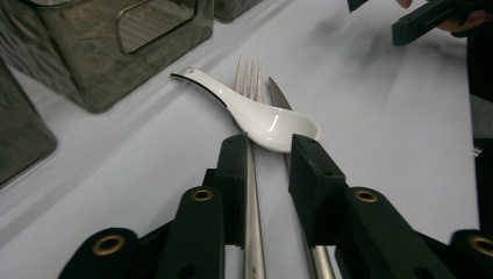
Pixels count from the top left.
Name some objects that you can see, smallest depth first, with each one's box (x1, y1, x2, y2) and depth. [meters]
1. silver metal knife: [269, 77, 335, 279]; 0.136 m
2. clear gray plastic bin: [0, 60, 56, 187]; 0.140 m
3. clear gray plastic bin: [0, 0, 214, 113]; 0.154 m
4. white ceramic spoon: [171, 67, 320, 152]; 0.184 m
5. silver metal fork: [235, 57, 266, 279]; 0.229 m

